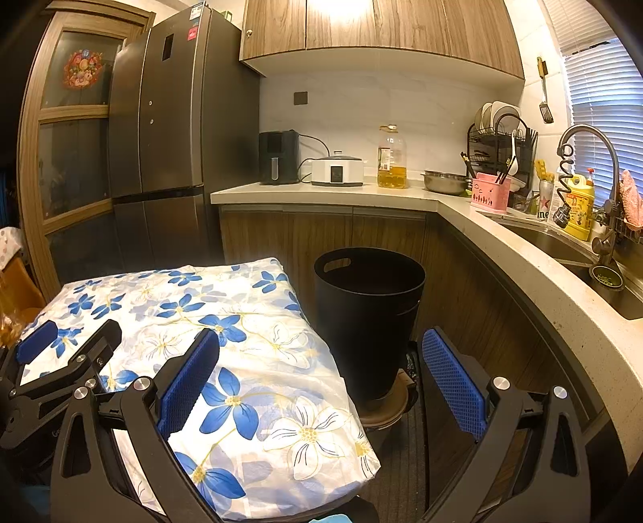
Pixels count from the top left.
Question: Estimate how far from the lens the black trash bin at (x=370, y=314) is. No need to be exact. Reply in plain English.
Answer: The depth is 396 mm.

Question: Say the depth of the oil bottle at (x=392, y=160). No need to be exact. Reply in plain English.
Answer: About 1155 mm.

Question: What's the distance to the spot at (x=315, y=77) from the camera position? No need to be exact. Reply in plain English.
Answer: It's about 1231 mm away.

Question: Please verify whether the lens is less than 100 mm from the spot at (x=170, y=440). Return a boolean.
Answer: false

Question: Is the spot at (x=258, y=416) nearer to the point the photo was taken from than the spot at (x=388, y=465)? Return a boolean.
Answer: true

Question: What's the depth of the spot at (x=344, y=186) in this frame? No need to be exact. Reply in plain English.
Answer: Looks like 1162 mm.

Question: How far does the camera sit from the spot at (x=172, y=262)? No need to be exact. Reply in plain English.
Answer: Roughly 1086 mm.

Question: How far is the spot at (x=289, y=122) from where the picture was taken? No need to be exact. Reply in plain English.
Answer: Around 1372 mm.

